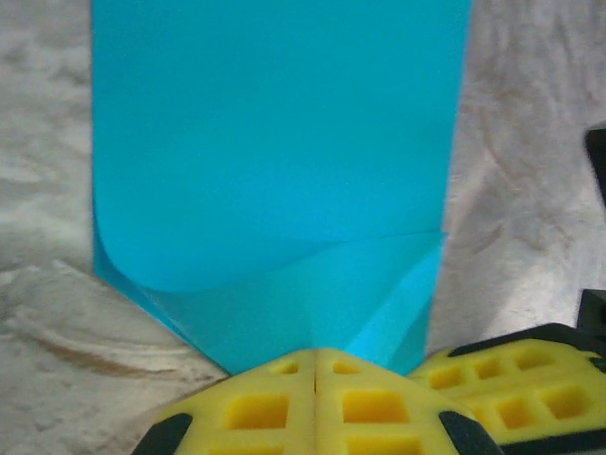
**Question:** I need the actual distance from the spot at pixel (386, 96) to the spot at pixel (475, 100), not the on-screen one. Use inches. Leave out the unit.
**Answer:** 1.9

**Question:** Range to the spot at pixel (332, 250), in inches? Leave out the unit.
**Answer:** 3.7

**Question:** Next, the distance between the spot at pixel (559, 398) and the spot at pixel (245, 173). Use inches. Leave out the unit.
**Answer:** 3.7

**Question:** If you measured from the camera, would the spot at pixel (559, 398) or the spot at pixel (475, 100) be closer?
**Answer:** spot at pixel (559, 398)

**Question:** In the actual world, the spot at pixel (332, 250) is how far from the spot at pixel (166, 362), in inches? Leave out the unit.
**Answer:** 1.7

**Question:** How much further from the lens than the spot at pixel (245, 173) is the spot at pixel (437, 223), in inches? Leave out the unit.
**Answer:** 1.9

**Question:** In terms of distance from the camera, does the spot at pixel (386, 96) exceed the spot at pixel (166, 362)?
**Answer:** Yes

